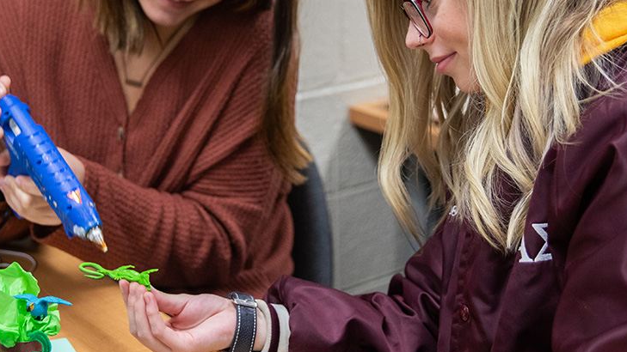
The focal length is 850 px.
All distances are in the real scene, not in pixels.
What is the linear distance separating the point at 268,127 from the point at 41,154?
451 millimetres

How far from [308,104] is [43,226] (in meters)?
0.85

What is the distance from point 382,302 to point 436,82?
29cm

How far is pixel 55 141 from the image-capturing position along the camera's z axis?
136 cm

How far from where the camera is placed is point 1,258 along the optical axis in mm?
1287

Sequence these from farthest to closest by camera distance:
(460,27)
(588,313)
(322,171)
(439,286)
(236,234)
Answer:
(322,171) > (236,234) > (439,286) > (460,27) > (588,313)

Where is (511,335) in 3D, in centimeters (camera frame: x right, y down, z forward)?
(19, 16, 86)

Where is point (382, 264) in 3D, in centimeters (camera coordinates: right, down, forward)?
(18, 24, 229)

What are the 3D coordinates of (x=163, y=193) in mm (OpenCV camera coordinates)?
(-231, 27, 1297)

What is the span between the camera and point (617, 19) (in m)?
0.83

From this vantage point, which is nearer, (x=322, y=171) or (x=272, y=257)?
(x=272, y=257)

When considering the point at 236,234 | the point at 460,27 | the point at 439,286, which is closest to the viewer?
the point at 460,27

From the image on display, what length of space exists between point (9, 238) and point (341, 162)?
3.12 feet

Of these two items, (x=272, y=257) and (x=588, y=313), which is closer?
(x=588, y=313)

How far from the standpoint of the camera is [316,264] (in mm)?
1461

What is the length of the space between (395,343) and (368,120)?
1.04m

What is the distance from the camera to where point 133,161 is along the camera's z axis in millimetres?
1362

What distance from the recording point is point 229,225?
130cm

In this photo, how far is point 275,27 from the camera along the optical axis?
1336mm

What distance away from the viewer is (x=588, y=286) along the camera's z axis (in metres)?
0.76

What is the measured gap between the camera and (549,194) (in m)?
0.83

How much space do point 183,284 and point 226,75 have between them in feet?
1.13

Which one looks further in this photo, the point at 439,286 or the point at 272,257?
the point at 272,257
